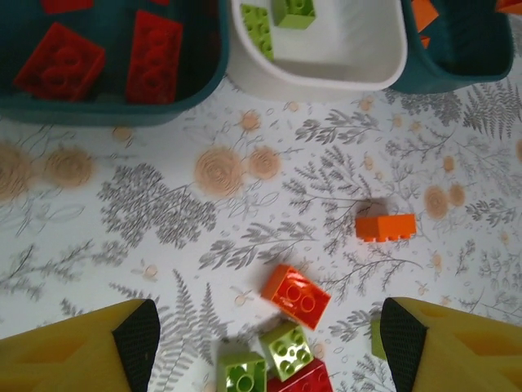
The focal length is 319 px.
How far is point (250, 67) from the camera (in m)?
0.22
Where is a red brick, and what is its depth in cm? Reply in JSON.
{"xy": [298, 380], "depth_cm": 24.7}
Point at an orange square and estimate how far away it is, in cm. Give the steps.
Position in the image: (296, 296)
Endpoints: (269, 276), (322, 314)
Size in pixels = sqrt((322 - 269)**2 + (314 - 276)**2) = 65 px
Real size ~ 5.3 cm
Distance from the camera = focal length * real size / size in pixels = 319 * 5.3 / 65 = 26.0 cm
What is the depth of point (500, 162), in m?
0.43
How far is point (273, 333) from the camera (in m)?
0.26
